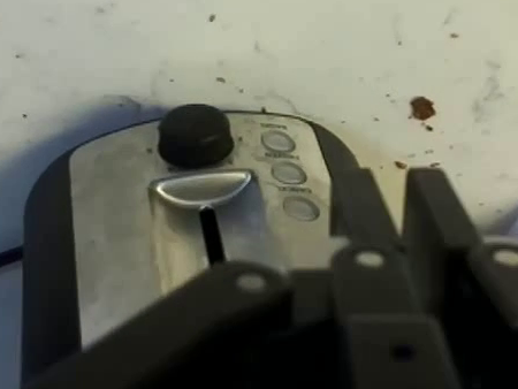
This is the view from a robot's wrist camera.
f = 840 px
Q1. Looking at the picture, what's the actual width of the black knob?
A: 2.7 centimetres
B: 4.8 centimetres
A1. A

Q2. Range to the black knob?
A: 18.2 centimetres
B: 31.5 centimetres
A2. B

